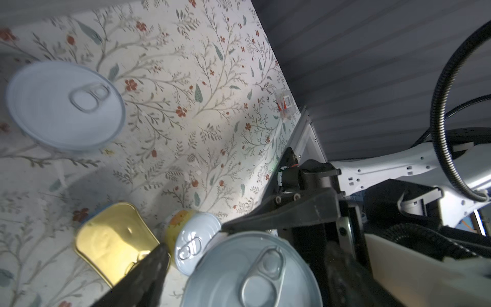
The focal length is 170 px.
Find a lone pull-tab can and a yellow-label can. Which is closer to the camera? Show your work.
Lone pull-tab can: at (63, 106), depth ~ 15.0 cm
Yellow-label can: at (191, 239), depth ~ 22.1 cm
Depths: 15.0 < 22.1
Closer: lone pull-tab can
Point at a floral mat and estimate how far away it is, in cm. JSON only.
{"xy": [185, 80], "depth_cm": 30.3}
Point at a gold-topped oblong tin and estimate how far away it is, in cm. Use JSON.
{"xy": [111, 239], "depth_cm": 17.3}
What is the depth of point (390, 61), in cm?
45.4
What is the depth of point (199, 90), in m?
0.320
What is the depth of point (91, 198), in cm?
20.1
